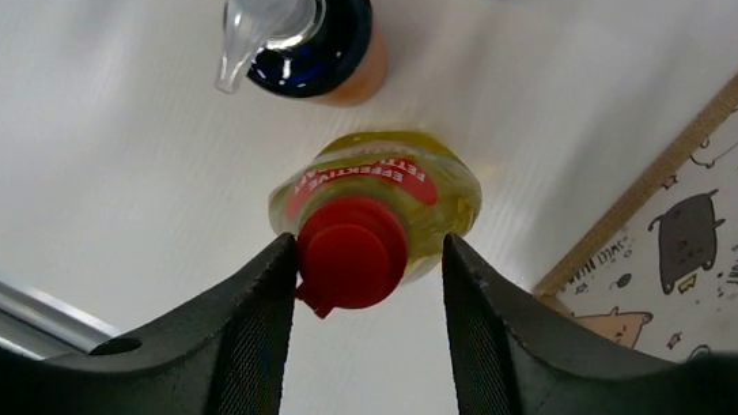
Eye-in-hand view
Q: Determine whether the red cap is narrower than 1.1 centimeters. Write 1 for yes and 0 for no.
A: 0
Q: Which of these is closer to the viewer: the blue-capped bottle at 302,34 or the red cap?
A: red cap
Q: What's the as-the-crow-flies distance from the red cap at 352,242 to the yellow bottle at 371,208 (centimeters)? Leave out the unit.
A: 1.1
